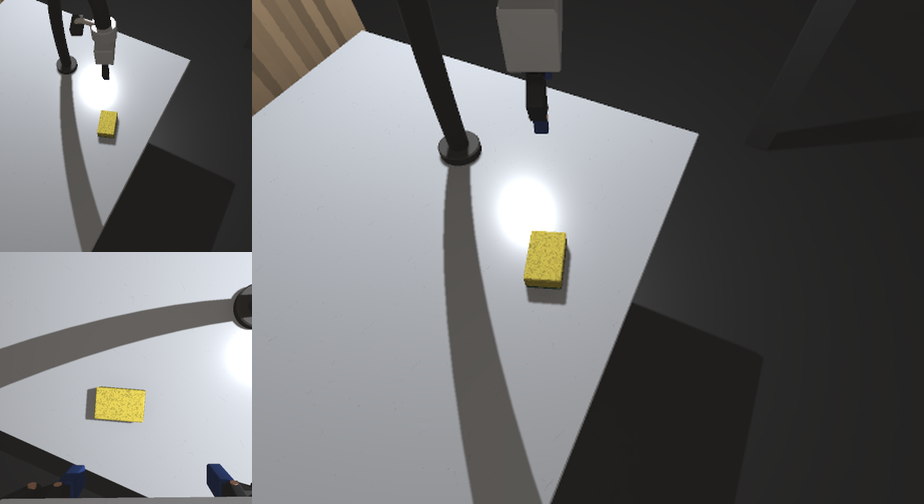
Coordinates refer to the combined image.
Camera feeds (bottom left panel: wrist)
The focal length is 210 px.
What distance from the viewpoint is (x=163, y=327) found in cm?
45.7

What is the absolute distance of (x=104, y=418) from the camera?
0.436m

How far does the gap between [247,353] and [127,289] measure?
290 millimetres

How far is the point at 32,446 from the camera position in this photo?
126.1cm

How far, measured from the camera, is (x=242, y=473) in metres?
0.435

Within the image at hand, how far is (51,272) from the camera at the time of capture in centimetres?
48.6

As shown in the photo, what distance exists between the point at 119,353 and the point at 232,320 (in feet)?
0.820

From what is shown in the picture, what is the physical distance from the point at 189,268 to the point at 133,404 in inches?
12.20

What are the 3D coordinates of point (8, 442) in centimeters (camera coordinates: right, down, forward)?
(-67.3, 37.2, 127.8)

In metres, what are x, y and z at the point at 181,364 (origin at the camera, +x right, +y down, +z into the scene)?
(0.120, -0.029, 0.451)

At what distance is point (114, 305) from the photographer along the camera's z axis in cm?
47.0

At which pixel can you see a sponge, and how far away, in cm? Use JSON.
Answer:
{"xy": [119, 404], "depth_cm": 43.2}

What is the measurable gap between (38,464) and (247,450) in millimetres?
1171

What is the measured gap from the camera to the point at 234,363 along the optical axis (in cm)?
43.8

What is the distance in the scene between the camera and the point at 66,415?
1.581 feet
